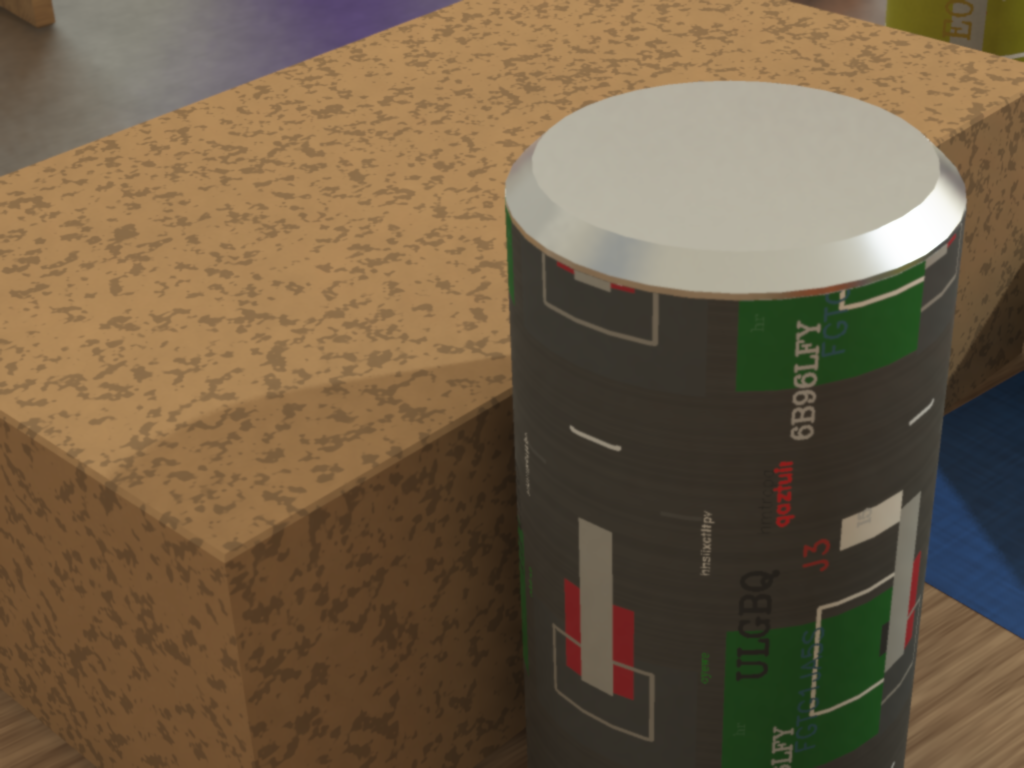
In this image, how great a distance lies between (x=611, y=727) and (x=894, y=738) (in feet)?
0.159

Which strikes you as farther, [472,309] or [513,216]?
[472,309]

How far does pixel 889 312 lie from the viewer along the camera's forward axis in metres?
0.234

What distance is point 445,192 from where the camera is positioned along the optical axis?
1.164 feet

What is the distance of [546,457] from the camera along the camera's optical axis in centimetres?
25.9

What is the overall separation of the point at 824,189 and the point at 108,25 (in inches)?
97.79

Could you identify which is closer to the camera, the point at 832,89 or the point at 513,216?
the point at 513,216

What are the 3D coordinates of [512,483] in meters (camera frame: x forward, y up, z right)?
(0.299, -0.017, 0.000)

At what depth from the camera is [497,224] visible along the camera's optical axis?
1.121 ft

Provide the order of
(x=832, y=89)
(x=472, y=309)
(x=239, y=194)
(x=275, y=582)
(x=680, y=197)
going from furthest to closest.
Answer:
1. (x=832, y=89)
2. (x=239, y=194)
3. (x=472, y=309)
4. (x=275, y=582)
5. (x=680, y=197)

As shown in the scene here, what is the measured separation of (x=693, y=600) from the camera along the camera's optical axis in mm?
254

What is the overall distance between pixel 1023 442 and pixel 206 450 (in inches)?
8.21

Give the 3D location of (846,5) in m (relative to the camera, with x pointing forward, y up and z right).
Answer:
(2.555, 0.549, 0.485)

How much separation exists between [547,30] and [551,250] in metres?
0.203

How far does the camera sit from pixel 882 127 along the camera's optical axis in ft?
0.853

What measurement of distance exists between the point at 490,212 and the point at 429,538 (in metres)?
0.084

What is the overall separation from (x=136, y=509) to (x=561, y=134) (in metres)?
0.086

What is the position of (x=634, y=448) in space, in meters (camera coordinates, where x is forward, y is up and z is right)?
(0.244, -0.009, 0.017)

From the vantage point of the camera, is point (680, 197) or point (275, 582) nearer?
point (680, 197)

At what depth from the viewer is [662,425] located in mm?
240

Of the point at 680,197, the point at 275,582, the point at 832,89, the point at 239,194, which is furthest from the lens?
the point at 832,89

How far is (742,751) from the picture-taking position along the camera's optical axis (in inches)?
10.59

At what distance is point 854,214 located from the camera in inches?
9.30
